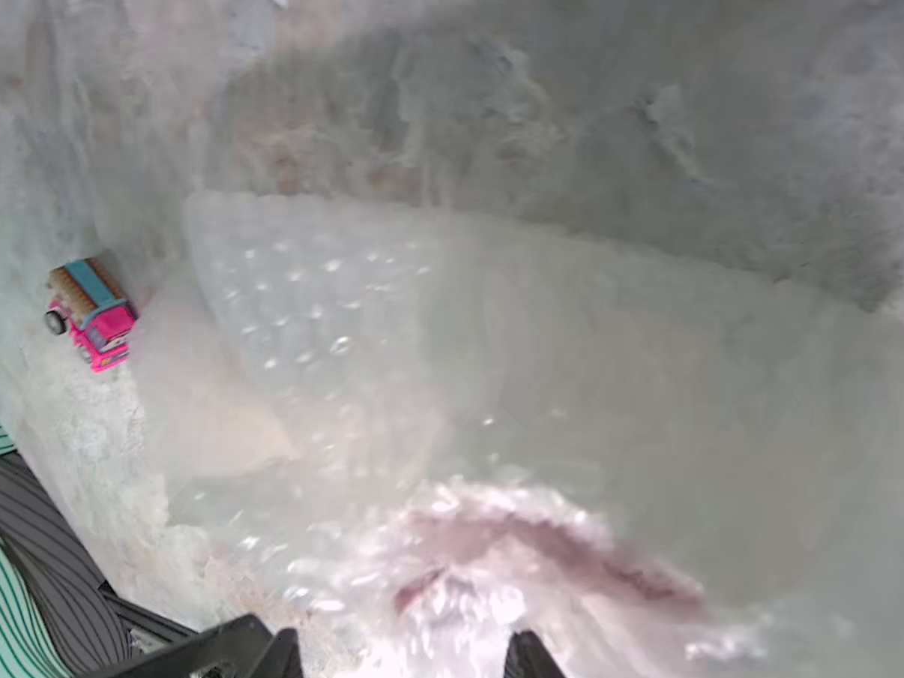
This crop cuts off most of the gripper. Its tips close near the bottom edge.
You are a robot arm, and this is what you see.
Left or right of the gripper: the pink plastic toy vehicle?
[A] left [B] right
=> A
